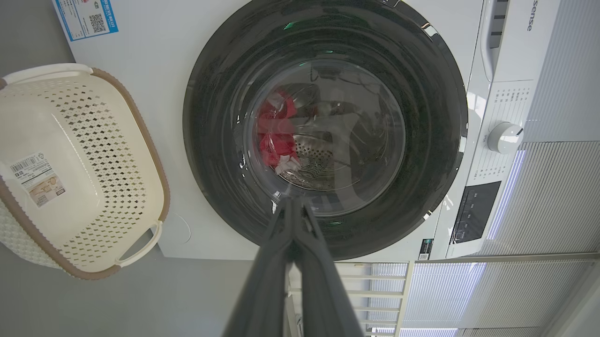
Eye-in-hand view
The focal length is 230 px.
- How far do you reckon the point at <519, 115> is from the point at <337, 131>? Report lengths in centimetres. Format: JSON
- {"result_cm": 29.0}
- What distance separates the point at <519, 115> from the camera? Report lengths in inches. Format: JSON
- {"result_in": 13.6}
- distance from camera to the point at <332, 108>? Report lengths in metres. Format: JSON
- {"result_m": 0.431}
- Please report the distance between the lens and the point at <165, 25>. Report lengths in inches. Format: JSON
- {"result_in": 13.5}
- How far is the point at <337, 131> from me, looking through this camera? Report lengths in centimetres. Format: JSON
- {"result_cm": 44.5}
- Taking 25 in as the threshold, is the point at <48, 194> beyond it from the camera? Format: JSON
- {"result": false}
